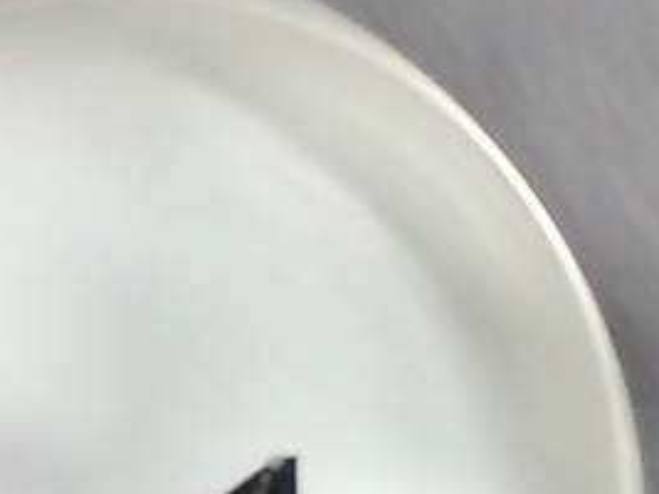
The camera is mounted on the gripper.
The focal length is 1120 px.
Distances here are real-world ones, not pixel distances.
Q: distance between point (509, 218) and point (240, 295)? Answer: Approximately 5.8 cm.
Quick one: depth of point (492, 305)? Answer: That's 21.1 cm.
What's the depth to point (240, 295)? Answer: Looks like 23.0 cm.
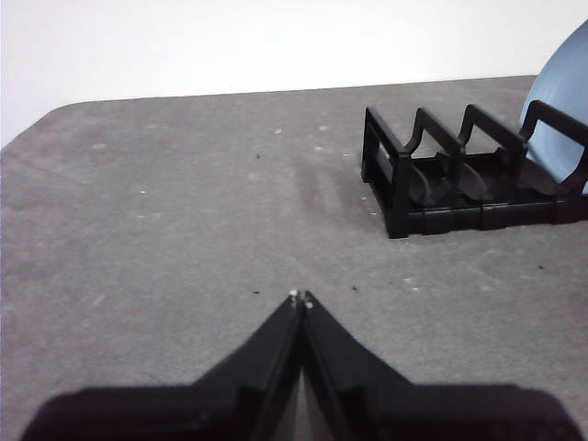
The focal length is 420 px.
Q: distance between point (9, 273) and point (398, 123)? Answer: Approximately 48.6 cm.
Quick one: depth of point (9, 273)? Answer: That's 32.9 cm.
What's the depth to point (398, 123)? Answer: Looks like 59.3 cm.
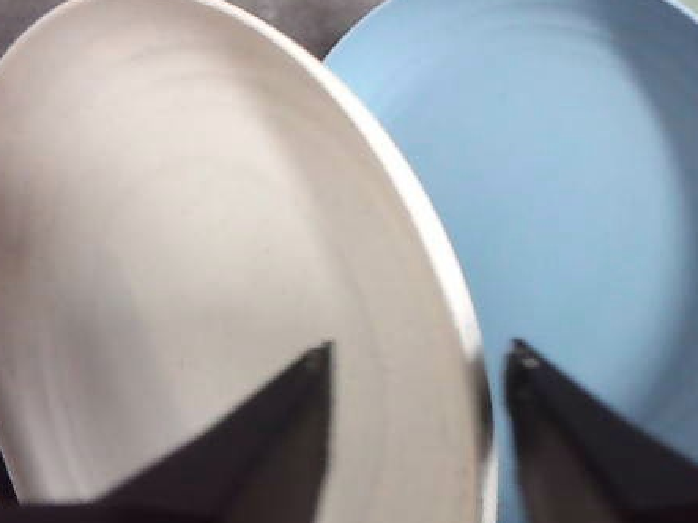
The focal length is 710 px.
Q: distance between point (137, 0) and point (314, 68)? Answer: Approximately 5.2 cm.
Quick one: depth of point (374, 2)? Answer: That's 42.3 cm.
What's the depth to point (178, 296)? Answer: Looks like 19.0 cm.
